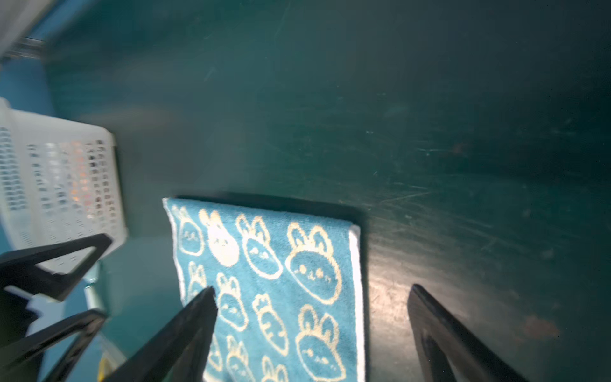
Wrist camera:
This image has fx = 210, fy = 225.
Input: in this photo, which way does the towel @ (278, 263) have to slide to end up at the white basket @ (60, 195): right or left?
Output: Left.
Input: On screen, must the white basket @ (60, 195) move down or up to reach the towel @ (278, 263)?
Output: Down.
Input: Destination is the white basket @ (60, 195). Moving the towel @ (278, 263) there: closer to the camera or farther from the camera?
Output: Farther.
